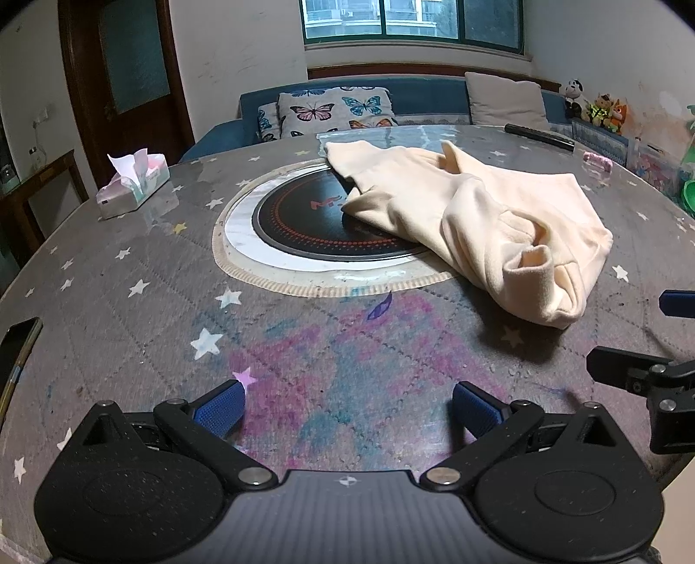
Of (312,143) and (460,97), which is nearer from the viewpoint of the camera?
(312,143)

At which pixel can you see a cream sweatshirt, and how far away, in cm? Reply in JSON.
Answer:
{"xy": [486, 216], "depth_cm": 22.5}

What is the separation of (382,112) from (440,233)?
153.1 centimetres

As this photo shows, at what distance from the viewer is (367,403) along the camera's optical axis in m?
0.162

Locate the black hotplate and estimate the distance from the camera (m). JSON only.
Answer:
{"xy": [313, 216], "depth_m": 0.322}

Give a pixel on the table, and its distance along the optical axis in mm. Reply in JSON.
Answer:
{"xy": [130, 303], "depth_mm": 237}

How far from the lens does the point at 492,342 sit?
0.599 ft

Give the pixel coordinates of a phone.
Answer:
[15, 342]

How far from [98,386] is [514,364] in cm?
27.8

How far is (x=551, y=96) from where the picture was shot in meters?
1.624

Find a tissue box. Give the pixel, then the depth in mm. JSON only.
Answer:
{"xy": [132, 186], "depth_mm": 381}

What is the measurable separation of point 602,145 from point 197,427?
2.473 m

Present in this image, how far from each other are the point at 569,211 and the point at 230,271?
354 millimetres

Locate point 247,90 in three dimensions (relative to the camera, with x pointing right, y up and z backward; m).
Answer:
(-0.641, 1.340, -1.612)

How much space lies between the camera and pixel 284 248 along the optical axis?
0.279 m

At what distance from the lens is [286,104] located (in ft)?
4.712

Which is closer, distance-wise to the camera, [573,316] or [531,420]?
[531,420]

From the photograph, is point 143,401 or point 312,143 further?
point 312,143

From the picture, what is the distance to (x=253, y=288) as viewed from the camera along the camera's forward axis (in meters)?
0.236

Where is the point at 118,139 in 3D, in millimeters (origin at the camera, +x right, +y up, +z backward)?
(-1720, 1229, -1690)

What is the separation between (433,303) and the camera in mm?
210

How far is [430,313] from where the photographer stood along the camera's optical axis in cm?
20.4
